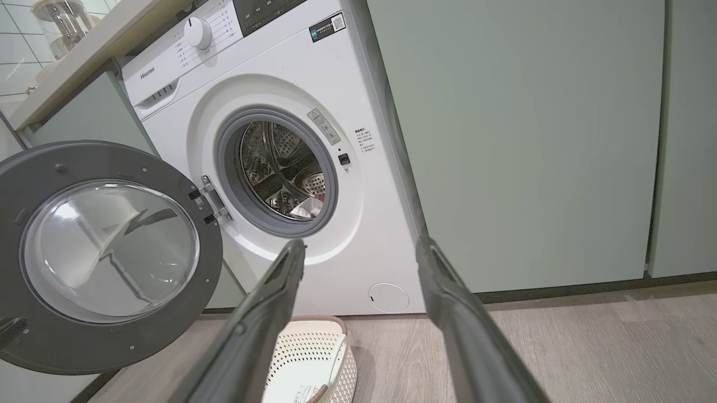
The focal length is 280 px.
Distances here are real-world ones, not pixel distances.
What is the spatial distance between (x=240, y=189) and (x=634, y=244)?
0.91 m

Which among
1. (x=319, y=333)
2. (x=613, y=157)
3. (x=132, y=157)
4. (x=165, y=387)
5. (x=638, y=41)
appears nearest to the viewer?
(x=638, y=41)

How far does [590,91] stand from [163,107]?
0.88 meters

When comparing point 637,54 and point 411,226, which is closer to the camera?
point 637,54

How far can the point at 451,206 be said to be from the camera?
1.897ft

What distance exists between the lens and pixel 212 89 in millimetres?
596

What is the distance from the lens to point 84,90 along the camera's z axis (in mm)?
687

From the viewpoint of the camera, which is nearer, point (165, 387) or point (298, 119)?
point (298, 119)

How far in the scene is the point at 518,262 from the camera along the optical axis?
23.64 inches

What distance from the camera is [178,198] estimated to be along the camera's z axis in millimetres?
653

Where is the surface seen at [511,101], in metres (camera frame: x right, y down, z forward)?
(0.263, -0.172, 0.467)

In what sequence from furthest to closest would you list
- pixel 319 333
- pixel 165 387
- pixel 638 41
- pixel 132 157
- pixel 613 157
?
pixel 165 387
pixel 319 333
pixel 132 157
pixel 613 157
pixel 638 41

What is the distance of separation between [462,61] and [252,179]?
1.992ft

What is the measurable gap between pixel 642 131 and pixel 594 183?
10.9 cm

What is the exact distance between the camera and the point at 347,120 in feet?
1.78

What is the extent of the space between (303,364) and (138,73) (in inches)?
32.90

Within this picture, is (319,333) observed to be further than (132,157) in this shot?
Yes

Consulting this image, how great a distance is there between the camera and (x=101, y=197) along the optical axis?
51.9cm

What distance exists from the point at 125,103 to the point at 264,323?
871mm

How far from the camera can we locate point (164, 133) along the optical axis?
68.3cm

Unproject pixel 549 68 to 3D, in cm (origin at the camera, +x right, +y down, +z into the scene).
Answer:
(31.0, -21.5, 43.3)

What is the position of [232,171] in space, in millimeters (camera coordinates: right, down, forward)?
(-338, -78, 730)

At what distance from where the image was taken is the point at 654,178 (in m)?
0.46
